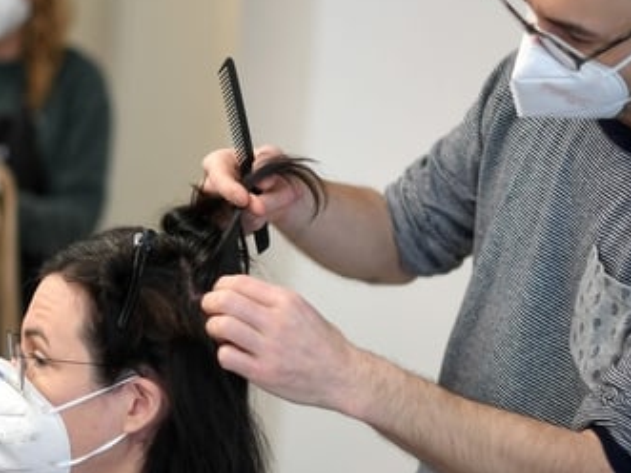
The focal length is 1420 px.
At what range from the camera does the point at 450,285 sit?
7.63ft

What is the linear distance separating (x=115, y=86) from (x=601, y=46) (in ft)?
12.1

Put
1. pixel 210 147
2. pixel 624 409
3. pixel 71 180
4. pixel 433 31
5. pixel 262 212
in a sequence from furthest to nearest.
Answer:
pixel 210 147 → pixel 71 180 → pixel 433 31 → pixel 262 212 → pixel 624 409

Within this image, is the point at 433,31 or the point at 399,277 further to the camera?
the point at 433,31

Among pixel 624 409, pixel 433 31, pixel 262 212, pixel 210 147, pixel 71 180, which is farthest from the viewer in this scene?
pixel 210 147

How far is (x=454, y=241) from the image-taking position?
1.69 meters

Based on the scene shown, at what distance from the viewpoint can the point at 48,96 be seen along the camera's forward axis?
2787mm

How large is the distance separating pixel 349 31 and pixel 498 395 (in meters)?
1.01

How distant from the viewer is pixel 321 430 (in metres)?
2.43

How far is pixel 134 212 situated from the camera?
4848 mm

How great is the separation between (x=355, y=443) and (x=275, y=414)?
5.7 inches

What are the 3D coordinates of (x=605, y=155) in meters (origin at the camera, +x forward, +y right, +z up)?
(1.43, 0.29, 0.08)

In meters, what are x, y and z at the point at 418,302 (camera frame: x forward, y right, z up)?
(2.35, 0.17, -0.11)

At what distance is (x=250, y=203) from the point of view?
1.46 meters

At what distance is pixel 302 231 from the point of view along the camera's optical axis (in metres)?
1.63

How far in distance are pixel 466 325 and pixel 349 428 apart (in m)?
0.89

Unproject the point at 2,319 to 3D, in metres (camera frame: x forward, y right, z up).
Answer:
(2.44, -0.54, -0.14)

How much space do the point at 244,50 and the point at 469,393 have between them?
1.30 meters

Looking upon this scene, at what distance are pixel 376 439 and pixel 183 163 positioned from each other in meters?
2.44

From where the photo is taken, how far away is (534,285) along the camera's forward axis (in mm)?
1461

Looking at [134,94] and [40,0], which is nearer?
[40,0]

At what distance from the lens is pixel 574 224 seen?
4.75 feet

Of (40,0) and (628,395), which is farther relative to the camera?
(40,0)
